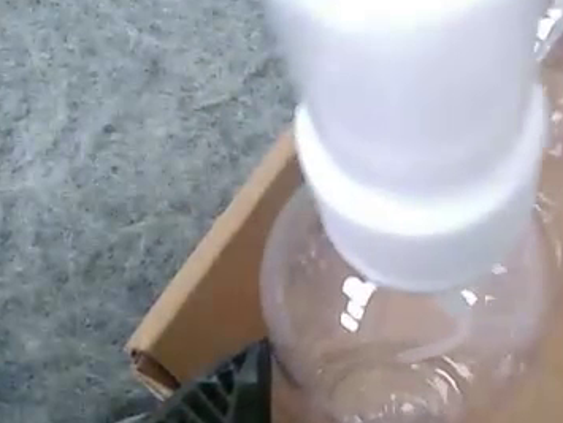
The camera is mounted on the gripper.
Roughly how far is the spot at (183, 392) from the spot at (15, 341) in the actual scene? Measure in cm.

10.9 centimeters

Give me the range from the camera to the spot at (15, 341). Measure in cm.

20.5 centimeters

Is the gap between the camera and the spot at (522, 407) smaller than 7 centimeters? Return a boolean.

false

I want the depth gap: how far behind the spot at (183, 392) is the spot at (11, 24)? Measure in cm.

15.3 centimeters

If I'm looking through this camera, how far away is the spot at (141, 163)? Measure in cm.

23.2 centimeters

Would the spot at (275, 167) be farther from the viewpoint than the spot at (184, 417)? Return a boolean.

true

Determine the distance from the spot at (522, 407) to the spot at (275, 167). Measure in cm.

9.0 centimeters

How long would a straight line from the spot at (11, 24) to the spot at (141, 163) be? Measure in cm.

8.1 centimeters

